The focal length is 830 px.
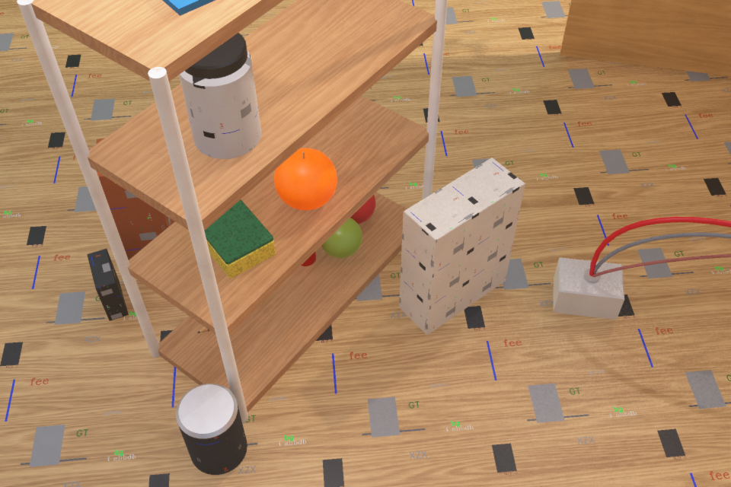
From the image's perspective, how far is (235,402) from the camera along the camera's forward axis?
3.306ft

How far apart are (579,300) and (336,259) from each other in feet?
1.191

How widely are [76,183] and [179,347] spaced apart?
400 mm

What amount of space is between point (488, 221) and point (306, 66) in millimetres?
315

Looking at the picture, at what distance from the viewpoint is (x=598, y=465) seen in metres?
1.068

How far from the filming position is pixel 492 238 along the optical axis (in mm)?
1133

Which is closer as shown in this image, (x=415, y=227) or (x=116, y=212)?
(x=415, y=227)

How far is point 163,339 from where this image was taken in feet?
3.855

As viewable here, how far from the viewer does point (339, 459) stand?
1074mm

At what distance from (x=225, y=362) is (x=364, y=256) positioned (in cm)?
34.3

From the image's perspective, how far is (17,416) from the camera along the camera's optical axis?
1.117 metres

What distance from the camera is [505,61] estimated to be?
5.227ft

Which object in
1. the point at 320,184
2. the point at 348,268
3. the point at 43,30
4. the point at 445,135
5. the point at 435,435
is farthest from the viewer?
the point at 445,135

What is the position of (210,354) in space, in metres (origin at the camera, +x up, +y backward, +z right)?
(-0.154, -1.159, -0.216)

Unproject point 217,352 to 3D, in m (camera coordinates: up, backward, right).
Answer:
(-0.152, -1.161, -0.206)

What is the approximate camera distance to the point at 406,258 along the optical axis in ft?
3.690

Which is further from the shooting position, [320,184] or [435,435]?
[435,435]
